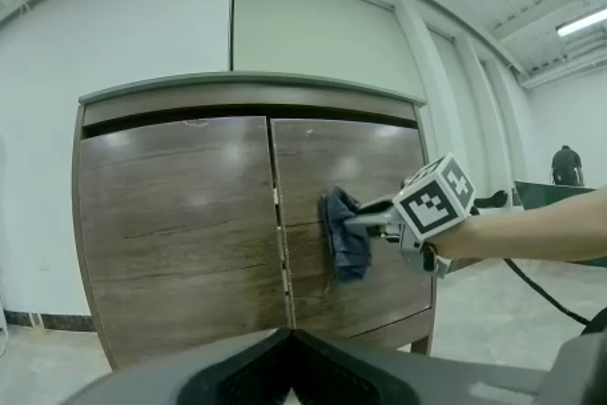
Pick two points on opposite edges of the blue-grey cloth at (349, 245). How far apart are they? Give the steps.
Physical size ≈ 16.6 cm
Opposite edges: (336, 186), (357, 280)
Apparent size = √((357 − 336)² + (280 − 186)²) = 96 px
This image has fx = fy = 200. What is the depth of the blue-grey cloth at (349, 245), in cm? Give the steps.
Distance = focal length × physical size / apparent size = 200 × 16.6 / 96 = 34.6 cm
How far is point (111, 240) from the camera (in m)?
0.277
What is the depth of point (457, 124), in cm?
113.0
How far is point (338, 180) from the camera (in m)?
0.361
